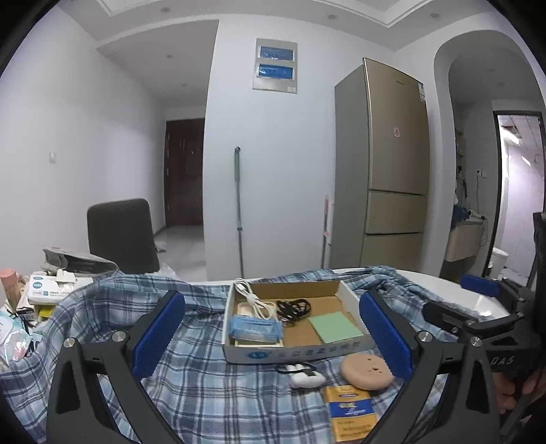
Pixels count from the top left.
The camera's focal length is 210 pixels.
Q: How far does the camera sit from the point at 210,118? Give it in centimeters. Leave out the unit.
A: 126.1
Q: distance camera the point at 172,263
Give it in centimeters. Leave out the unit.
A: 239.1
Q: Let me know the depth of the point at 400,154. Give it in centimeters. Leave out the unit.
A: 100.6
